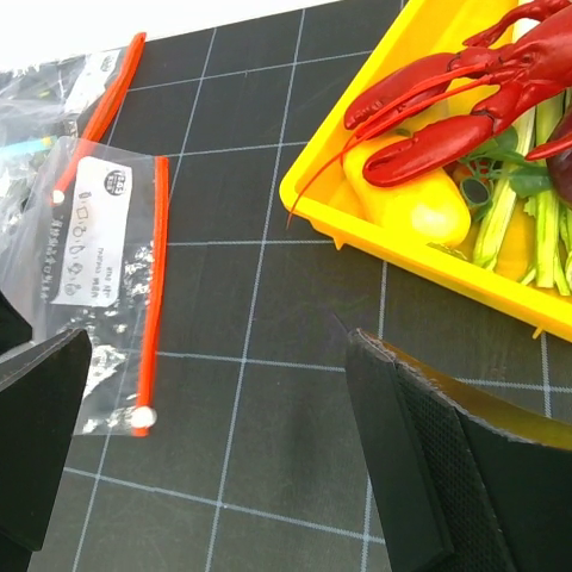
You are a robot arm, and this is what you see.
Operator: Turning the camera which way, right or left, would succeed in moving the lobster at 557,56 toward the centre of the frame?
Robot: right
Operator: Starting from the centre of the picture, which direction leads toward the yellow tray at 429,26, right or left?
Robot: right
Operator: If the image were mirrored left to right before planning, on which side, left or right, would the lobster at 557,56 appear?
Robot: left
